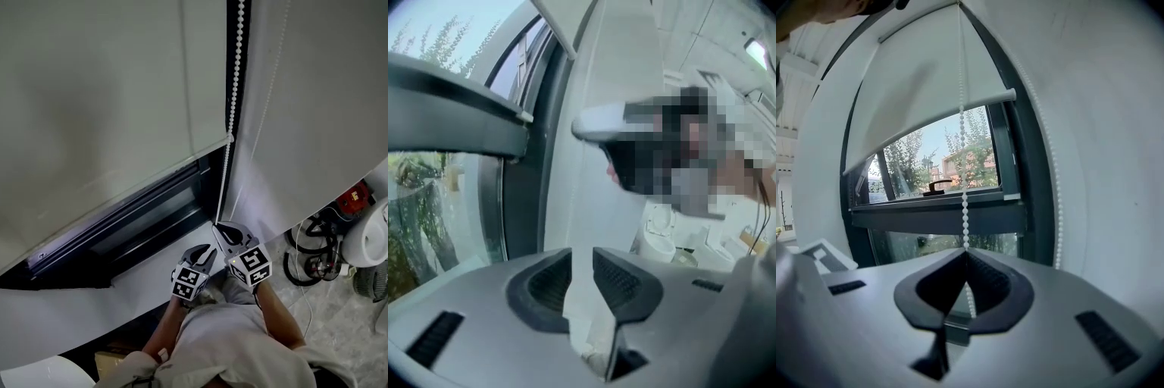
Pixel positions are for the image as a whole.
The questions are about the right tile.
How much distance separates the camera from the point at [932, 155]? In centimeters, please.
about 50.8cm
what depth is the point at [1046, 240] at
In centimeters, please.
about 16.4cm
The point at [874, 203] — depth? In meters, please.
about 0.350m
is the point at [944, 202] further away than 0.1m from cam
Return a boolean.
true
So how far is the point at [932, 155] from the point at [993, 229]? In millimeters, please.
about 436mm
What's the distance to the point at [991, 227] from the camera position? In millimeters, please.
about 242mm
